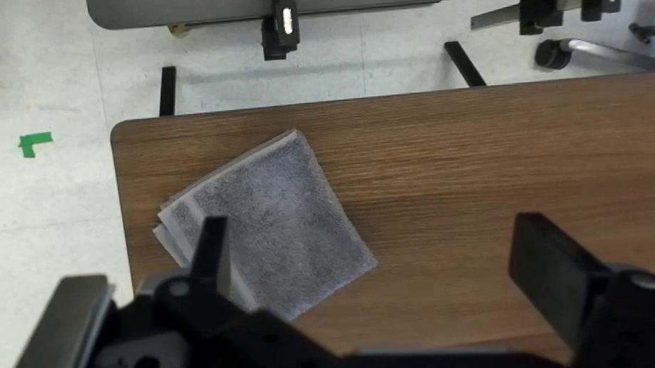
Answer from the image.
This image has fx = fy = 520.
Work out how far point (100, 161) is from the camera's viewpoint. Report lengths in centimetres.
around 117.2 cm
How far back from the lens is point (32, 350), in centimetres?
around 8.7 cm
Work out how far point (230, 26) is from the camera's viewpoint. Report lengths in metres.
around 1.144 m
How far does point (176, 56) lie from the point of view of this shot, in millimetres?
around 1142 mm
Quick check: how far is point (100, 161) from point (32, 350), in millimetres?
around 1187 mm
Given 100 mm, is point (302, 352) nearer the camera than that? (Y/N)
Y
